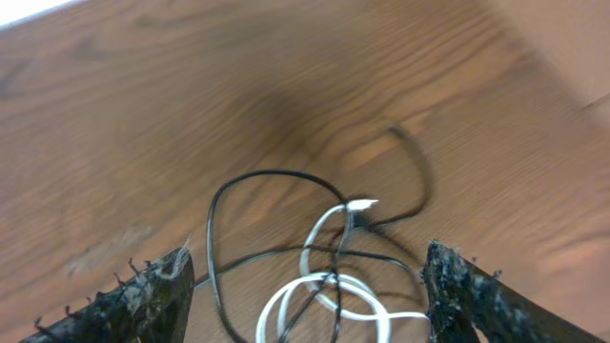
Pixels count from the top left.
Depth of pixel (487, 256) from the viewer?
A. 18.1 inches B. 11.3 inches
B. 11.3 inches
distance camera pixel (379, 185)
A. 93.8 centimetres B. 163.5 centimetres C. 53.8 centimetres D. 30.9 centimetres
D. 30.9 centimetres
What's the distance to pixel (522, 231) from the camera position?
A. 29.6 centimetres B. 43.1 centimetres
A. 29.6 centimetres
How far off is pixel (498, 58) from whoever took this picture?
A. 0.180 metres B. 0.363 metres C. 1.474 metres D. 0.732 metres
B. 0.363 metres
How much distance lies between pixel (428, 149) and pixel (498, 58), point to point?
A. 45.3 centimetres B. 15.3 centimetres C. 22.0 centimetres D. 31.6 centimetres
B. 15.3 centimetres
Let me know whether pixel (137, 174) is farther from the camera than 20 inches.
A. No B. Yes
A. No
